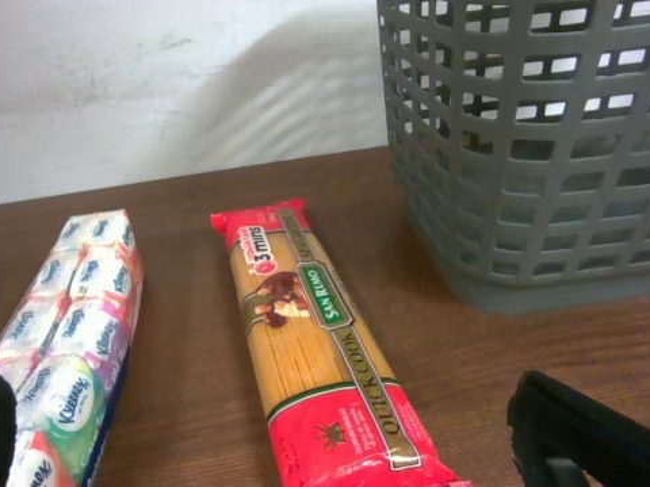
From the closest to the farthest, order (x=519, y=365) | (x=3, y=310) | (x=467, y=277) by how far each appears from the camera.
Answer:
(x=519, y=365)
(x=467, y=277)
(x=3, y=310)

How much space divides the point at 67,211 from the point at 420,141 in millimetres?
446

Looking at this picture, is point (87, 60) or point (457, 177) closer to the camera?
point (457, 177)

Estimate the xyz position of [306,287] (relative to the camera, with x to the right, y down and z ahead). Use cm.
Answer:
(-1.5, 3.4, 34.1)

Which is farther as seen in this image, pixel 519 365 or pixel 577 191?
pixel 519 365

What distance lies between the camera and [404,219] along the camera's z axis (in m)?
0.476

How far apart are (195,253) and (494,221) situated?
0.935ft

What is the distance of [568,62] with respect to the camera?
0.237 meters

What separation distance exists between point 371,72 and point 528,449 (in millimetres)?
566

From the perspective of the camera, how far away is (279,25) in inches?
21.08

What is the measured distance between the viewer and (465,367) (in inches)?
12.24

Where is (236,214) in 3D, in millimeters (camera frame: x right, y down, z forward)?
(-90, -29, 436)

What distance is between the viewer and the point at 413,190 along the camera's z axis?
401 mm

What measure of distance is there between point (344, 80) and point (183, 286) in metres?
0.355

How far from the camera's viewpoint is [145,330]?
352 millimetres

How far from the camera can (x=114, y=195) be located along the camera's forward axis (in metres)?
0.565

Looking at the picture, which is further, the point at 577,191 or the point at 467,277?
the point at 467,277

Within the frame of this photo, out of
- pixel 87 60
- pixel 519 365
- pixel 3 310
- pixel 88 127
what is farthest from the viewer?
pixel 88 127

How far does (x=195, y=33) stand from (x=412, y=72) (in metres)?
0.316

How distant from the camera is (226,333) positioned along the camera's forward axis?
0.346 metres

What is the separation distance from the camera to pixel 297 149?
623 mm

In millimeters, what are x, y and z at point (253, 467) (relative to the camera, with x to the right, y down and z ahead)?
(-42, 132, 254)

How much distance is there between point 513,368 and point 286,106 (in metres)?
0.428
